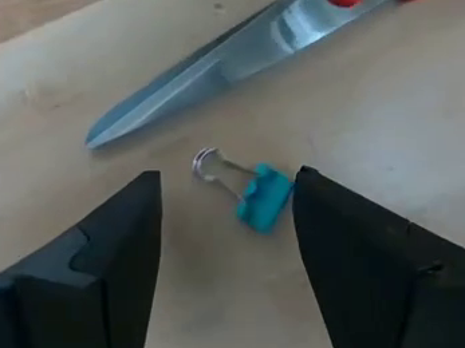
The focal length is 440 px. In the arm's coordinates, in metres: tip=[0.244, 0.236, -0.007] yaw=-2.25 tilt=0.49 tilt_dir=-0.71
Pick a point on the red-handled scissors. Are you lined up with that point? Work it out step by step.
Red-handled scissors: at (300, 19)
Spot straight below the gripper: (232, 190)
Error right in the picture ≈ 0.018 m
Error up in the picture ≈ 0.046 m
Picture right, in the arm's axes = (cos(yaw), sin(yaw)) = (cos(-2.25), sin(-2.25)) = (-0.628, -0.778)
Picture up, in the arm's axes = (-sin(yaw), cos(yaw)) = (0.778, -0.628)
Move = error right * picture right + error up * picture up = 0.018 * (-0.628, -0.778) + 0.046 * (0.778, -0.628) = (0.024, -0.043) m
Target = tip + move = (0.244, 0.236) + (0.024, -0.043) = (0.268, 0.193) m
Length of the move = sqrt(0.024^2 + (-0.043)^2) = 0.049 m
Lined up (within 0.02 m)? 0.049 >= 0.02, so no
